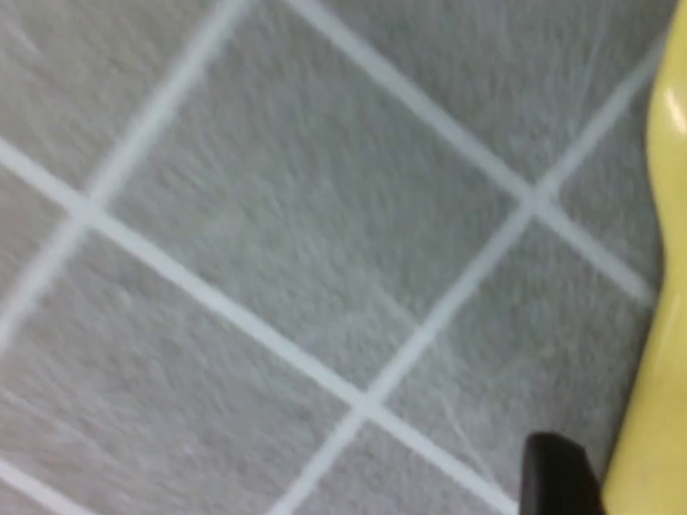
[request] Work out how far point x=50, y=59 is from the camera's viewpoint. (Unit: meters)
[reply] 0.111
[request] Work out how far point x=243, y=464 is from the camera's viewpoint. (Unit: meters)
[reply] 0.127
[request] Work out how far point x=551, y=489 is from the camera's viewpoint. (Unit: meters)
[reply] 0.096
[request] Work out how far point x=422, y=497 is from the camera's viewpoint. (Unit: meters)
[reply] 0.131
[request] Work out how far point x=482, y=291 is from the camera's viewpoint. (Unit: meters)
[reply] 0.124
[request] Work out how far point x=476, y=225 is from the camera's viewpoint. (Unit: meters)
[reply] 0.122
